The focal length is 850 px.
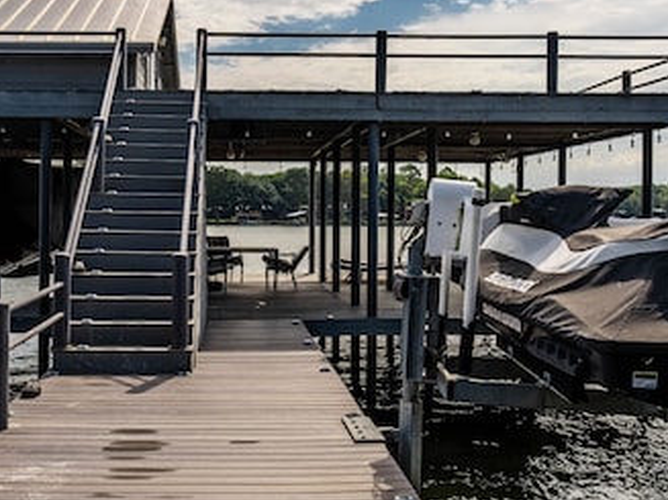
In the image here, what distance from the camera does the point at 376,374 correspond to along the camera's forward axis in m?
16.5

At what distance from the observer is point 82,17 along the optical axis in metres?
14.8

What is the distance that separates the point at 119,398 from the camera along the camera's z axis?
6646mm

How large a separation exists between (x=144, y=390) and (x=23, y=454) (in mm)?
1965

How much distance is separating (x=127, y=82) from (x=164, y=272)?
561 cm

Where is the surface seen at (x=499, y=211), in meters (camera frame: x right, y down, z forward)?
(1.74, -0.41, 9.27)

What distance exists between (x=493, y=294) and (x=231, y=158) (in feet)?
44.1

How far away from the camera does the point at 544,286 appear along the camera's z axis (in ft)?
23.9

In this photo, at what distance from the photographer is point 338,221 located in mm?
17804

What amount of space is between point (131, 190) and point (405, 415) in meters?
5.19

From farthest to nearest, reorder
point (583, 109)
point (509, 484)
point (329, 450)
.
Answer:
point (583, 109)
point (509, 484)
point (329, 450)

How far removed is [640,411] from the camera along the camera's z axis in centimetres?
662

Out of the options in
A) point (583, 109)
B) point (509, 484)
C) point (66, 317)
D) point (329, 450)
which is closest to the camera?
point (329, 450)

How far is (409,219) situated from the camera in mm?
8006

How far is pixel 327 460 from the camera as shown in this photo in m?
5.11

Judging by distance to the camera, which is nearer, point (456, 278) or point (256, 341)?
point (456, 278)

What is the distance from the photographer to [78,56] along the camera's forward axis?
1351 centimetres

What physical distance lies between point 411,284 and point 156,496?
279 cm

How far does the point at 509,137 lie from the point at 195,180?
325 inches

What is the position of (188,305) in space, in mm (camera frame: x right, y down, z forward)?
(-1397, 531, 8104)

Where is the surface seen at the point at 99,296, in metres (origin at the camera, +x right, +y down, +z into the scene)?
(-2.39, 0.48, 8.50)

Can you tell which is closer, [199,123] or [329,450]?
[329,450]

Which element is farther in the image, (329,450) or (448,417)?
(448,417)
